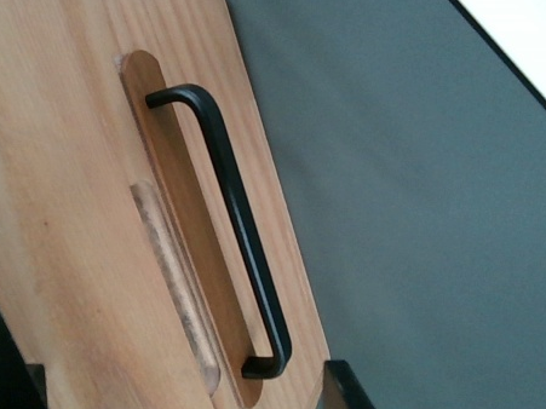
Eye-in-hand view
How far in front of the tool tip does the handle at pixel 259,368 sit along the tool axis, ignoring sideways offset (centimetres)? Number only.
10.8
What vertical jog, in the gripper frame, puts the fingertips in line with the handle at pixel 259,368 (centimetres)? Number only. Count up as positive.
-5.3
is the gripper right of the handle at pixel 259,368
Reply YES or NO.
NO
